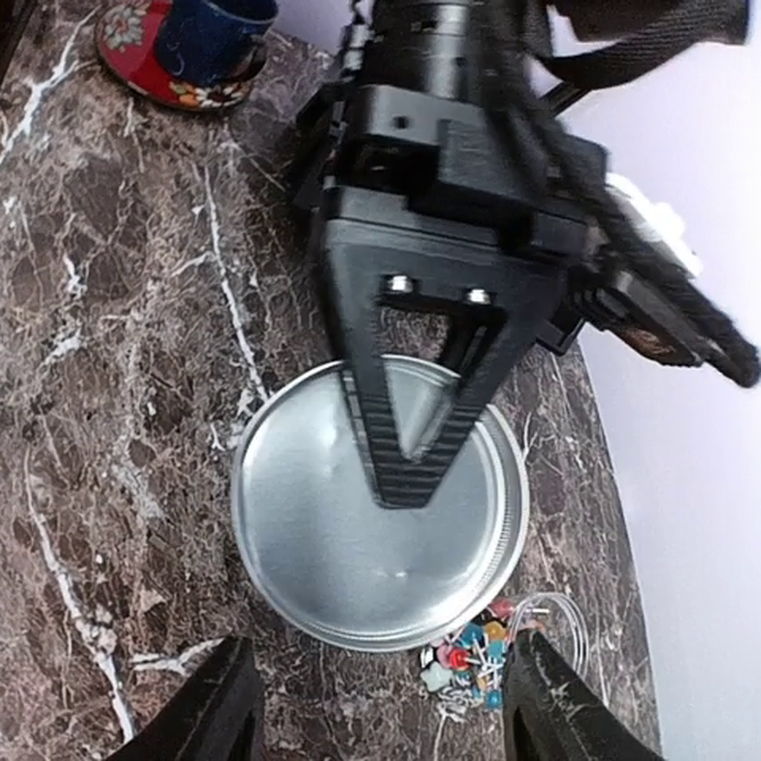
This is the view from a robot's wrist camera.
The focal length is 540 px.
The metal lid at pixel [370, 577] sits 2.4 inches from the gripper's fingertips.
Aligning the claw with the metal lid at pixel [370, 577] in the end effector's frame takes 0.2 inches to the left and 1.3 inches down.
